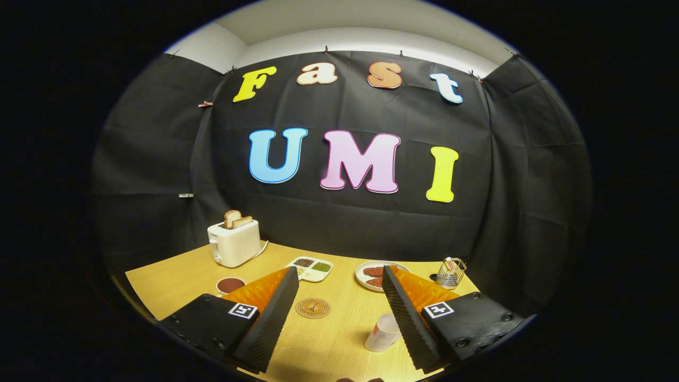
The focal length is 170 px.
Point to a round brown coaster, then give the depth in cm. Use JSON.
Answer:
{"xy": [313, 307], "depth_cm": 36.5}

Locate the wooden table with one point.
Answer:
(329,345)

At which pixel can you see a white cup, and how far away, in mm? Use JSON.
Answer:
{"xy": [230, 285], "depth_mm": 302}

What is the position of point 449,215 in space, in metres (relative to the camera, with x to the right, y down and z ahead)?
(0.515, 0.097, 0.741)

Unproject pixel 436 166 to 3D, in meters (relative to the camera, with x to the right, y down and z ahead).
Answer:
(0.441, -0.174, 0.739)

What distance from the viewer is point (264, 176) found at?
0.796 meters

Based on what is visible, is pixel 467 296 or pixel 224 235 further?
pixel 224 235

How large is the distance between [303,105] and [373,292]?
99.5 cm

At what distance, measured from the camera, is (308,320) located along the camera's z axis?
31.4 centimetres

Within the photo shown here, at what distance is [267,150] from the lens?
2.598 feet

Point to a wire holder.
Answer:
(451, 271)

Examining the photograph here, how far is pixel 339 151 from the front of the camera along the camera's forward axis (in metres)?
0.767

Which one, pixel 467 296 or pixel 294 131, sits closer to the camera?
pixel 467 296

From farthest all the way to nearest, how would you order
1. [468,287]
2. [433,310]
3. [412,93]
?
[412,93] → [468,287] → [433,310]

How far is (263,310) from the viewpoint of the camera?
6.7cm

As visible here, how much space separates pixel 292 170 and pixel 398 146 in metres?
0.514

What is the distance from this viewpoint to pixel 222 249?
0.463 m

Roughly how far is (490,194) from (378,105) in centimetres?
81.2

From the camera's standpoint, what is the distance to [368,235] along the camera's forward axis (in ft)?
2.533

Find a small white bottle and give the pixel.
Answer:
(382, 333)

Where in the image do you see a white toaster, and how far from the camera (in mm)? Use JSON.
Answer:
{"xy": [233, 243], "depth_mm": 491}

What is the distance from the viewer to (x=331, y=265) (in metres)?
0.619

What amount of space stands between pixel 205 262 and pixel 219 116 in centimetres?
102.9
